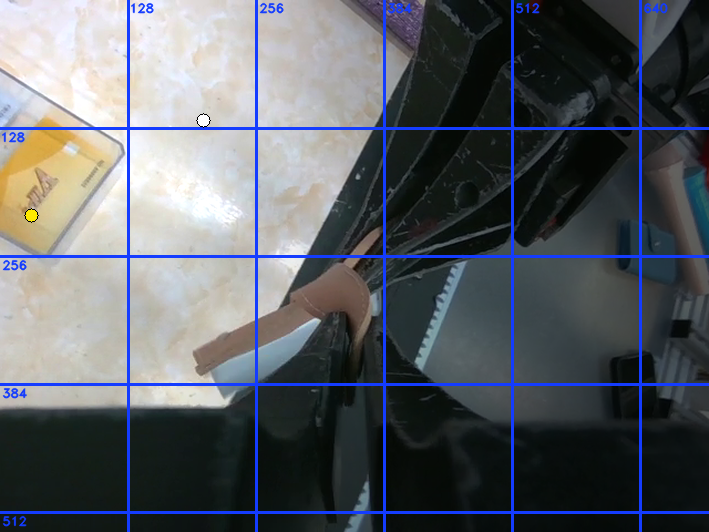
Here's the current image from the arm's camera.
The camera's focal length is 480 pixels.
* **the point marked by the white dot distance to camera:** 42.3 cm
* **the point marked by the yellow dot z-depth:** 33.3 cm
